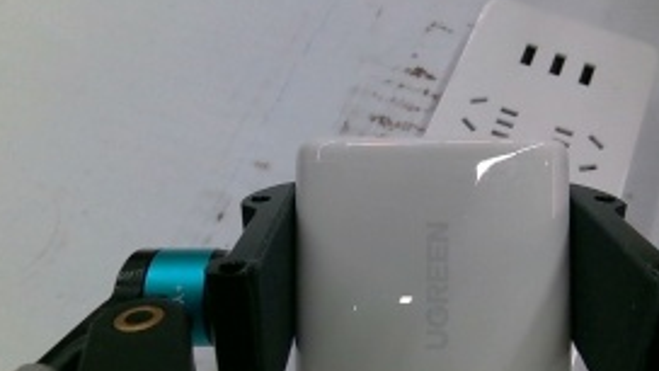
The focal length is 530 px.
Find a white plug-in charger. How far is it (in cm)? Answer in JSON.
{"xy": [434, 217], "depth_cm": 9.0}
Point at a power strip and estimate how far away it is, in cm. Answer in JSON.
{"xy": [548, 81], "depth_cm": 24.0}
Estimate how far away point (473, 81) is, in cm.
24.0
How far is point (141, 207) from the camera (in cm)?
24.8
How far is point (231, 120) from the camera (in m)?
0.267
